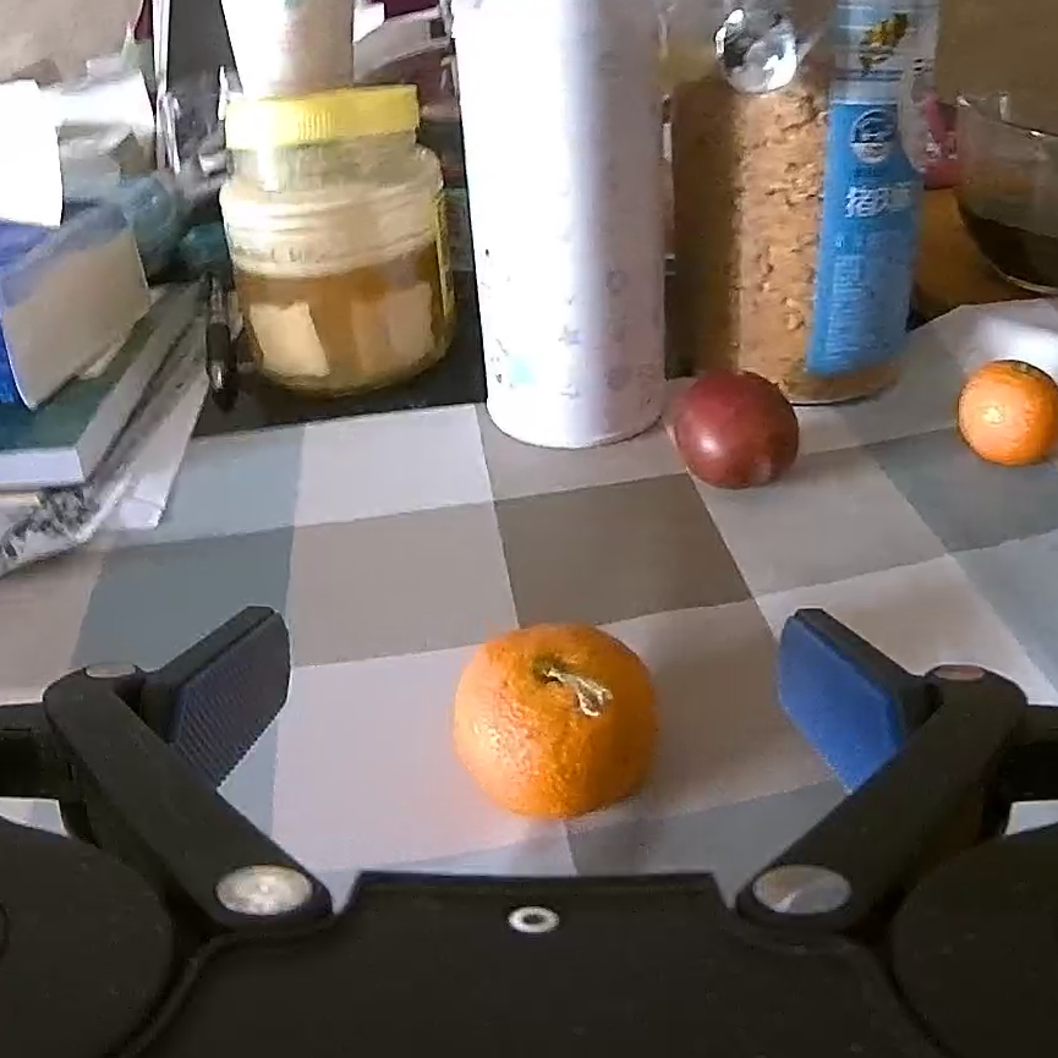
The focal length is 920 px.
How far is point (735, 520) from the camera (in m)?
0.272
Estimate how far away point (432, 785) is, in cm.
19.3
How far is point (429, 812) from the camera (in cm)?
18.7
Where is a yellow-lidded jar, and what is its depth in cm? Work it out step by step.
Position in the image: (329, 193)
Endpoints: (320, 93), (353, 391)
Size in the image = sqrt((353 - 320)^2 + (391 - 93)^2) = 300 px
True size: about 11.3 cm
Distance from the camera = focal length * true size / size in the image = 920 * 11.3 / 300 = 34.7 cm
